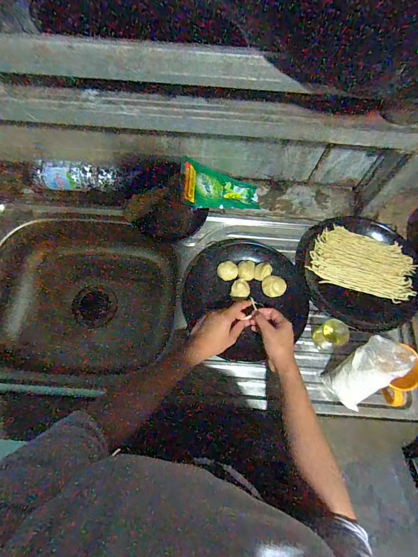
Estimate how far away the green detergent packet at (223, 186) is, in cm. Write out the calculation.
Edges: (182, 174), (259, 207)
Real span: about 18.9 cm
Span in the image = sqrt((259 - 182)^2 + (207 - 174)^2) = 84 px
Focal length: about 320 px
Depth = focal length * real span / span in the image = 320 * 18.9 / 84 = 72.0 cm
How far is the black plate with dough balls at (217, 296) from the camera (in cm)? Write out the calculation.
Edges: (180, 300), (308, 300)
Real span: about 26.2 cm
Span in the image = 308 - 180 = 128 px
Depth = focal length * real span / span in the image = 320 * 26.2 / 128 = 65.5 cm
